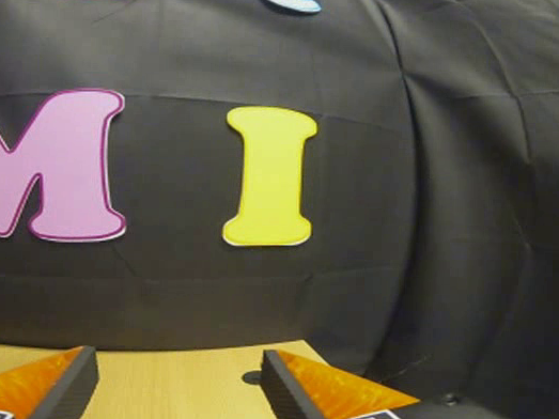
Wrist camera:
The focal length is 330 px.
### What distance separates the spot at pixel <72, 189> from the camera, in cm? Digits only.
40.7

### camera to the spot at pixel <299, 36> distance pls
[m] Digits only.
0.546

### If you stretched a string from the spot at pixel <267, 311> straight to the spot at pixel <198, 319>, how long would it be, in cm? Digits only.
13.9

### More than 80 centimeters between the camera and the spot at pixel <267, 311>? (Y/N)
N

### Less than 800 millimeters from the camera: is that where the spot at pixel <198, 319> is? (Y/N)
Y

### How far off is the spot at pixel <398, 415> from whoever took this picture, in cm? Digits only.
7.1

